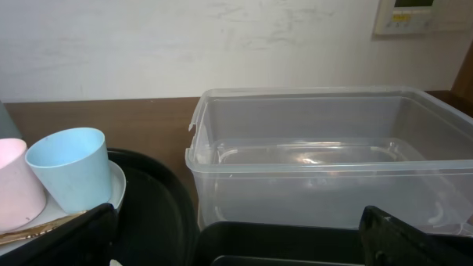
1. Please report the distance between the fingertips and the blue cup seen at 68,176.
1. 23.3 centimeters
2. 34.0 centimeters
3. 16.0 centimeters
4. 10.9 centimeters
1. 23.3 centimeters
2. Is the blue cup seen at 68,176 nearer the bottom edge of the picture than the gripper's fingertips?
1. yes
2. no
2. no
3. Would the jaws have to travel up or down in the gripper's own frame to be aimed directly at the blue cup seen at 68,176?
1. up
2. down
2. down
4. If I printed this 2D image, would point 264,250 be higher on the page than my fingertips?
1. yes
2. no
2. no
